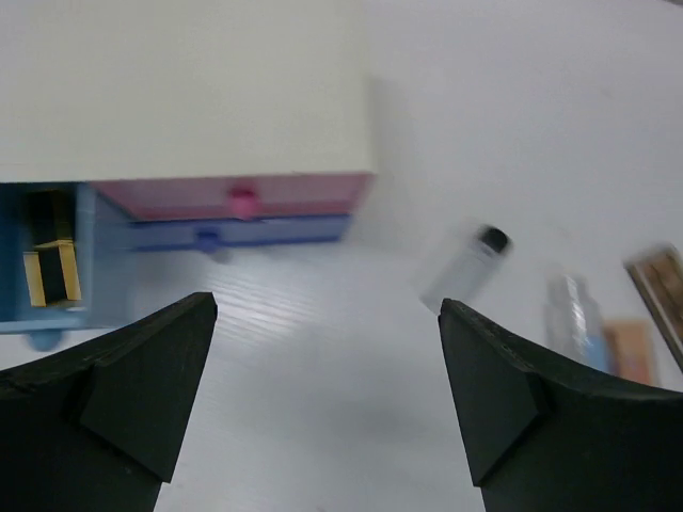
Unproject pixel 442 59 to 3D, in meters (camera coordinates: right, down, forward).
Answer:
(0.106, -0.210, 0.436)

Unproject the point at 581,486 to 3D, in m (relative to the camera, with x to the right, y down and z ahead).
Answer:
(0.038, 0.036, 0.066)

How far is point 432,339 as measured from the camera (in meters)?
0.377

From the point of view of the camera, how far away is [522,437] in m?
0.082

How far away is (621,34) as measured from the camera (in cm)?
47.0

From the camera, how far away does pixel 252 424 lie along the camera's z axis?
1.139 ft

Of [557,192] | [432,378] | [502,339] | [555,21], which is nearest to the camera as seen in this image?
[502,339]

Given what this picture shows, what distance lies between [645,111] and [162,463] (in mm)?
555

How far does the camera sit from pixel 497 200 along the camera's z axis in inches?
16.17

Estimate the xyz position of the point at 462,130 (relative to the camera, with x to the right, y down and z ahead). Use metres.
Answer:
(0.122, -0.130, 0.421)

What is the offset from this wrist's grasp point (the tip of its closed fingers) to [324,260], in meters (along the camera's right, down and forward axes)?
(-0.009, -0.016, 0.230)

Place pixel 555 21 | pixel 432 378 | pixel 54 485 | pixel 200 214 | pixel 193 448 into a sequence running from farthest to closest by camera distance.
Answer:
pixel 555 21
pixel 432 378
pixel 193 448
pixel 200 214
pixel 54 485

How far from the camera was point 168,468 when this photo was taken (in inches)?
4.49

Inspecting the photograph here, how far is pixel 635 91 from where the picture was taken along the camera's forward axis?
0.457 meters

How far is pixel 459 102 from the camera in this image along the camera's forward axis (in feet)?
1.403

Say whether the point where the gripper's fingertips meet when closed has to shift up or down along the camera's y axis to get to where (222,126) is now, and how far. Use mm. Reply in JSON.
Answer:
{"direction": "up", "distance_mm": 88}

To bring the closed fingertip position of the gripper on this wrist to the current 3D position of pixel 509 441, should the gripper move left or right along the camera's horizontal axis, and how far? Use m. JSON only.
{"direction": "right", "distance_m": 0.042}

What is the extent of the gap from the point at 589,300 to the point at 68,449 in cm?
40.4

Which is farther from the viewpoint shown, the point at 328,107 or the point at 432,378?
the point at 432,378

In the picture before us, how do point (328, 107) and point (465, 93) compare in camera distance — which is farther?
point (465, 93)

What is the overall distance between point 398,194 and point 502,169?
0.112m

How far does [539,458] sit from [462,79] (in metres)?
0.432

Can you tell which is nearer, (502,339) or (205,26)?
(502,339)

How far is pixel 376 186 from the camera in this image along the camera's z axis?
399mm

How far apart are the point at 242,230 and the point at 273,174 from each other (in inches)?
4.61

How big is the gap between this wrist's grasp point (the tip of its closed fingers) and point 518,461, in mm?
81

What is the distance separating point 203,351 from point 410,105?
355mm
